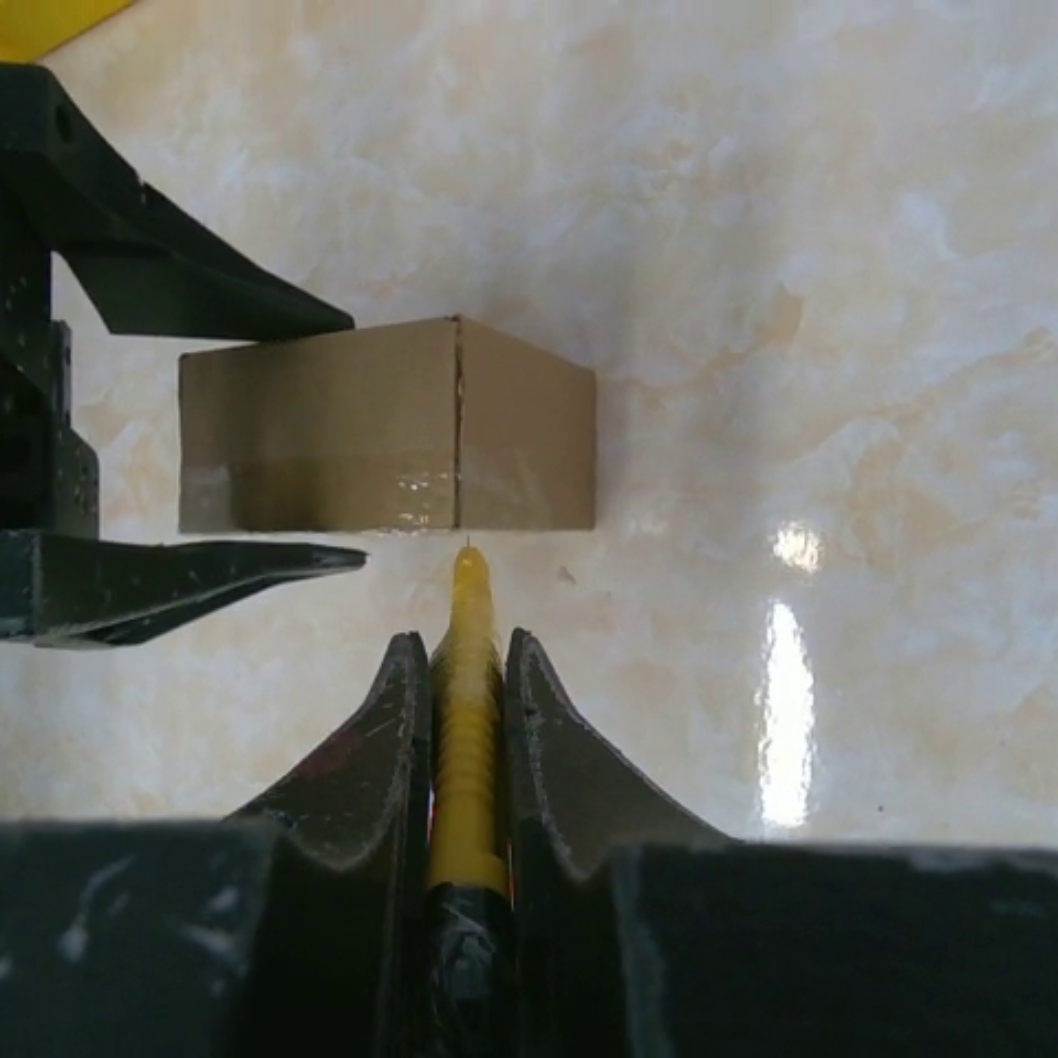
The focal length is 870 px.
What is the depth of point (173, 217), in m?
0.225
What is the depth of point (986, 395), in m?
0.269
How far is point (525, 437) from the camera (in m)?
0.275
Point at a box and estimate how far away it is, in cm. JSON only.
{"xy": [430, 424], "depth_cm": 24.3}
